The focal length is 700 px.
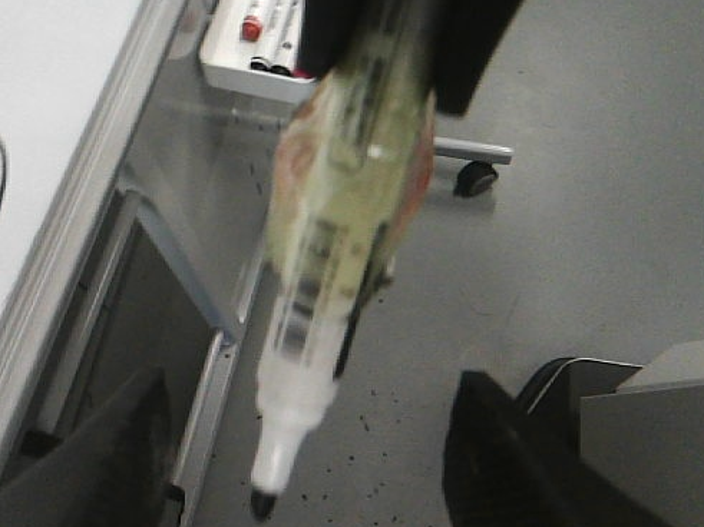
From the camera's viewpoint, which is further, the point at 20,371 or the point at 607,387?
the point at 607,387

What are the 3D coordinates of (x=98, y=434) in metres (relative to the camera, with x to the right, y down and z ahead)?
(-0.031, 0.021, 0.088)

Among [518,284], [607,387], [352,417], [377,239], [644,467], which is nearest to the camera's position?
[377,239]

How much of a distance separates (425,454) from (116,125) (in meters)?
0.851

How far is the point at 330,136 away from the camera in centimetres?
10.2

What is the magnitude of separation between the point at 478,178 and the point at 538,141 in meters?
0.146

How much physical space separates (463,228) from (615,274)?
24.1 cm

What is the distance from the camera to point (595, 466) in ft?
2.642

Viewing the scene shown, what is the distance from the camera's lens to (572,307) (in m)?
1.121

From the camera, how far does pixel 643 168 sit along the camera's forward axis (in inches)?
47.67

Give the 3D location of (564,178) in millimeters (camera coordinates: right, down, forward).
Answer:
(357, -145, 1213)

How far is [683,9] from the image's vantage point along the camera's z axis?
1.336 meters

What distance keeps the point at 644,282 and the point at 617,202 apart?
0.470ft

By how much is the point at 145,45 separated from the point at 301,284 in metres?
0.232

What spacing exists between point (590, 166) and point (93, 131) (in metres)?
1.073

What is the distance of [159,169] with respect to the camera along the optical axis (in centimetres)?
41.8

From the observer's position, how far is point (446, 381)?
108.5 centimetres

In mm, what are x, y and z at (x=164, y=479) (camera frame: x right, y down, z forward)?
(-29, 33, 109)

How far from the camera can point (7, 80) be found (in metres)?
0.252

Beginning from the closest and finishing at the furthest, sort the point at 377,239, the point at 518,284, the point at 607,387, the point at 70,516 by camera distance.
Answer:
the point at 70,516
the point at 377,239
the point at 607,387
the point at 518,284

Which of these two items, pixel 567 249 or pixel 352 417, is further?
pixel 567 249

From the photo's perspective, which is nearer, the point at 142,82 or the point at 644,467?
the point at 142,82

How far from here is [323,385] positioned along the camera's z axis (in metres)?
0.112
